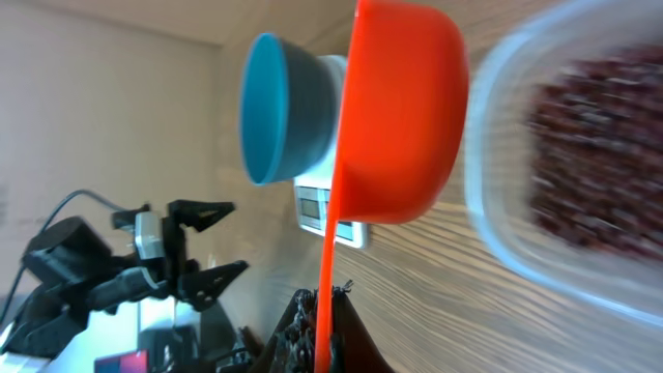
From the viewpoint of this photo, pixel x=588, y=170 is 15.1 cm away.
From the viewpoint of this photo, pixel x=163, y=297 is 41.0 cm away.
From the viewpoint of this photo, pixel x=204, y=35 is 92.5 cm away.
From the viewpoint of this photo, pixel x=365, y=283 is 37.3 cm away.
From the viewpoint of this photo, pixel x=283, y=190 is 59.0 cm away.
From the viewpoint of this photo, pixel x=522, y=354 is 21.8 cm away.
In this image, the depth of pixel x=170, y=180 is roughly 102.9 cm.
